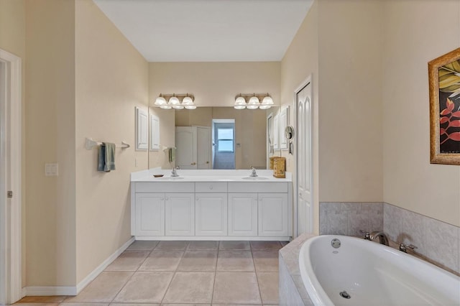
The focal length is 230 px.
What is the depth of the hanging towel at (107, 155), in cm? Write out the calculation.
Endpoints: (106, 142), (106, 172)
Real size ≈ 29.5 cm
Apparent size = 172 - 142 = 30 px
Depth = focal length × real size / apparent size = 230 × 29.5 / 30 = 226.2 cm
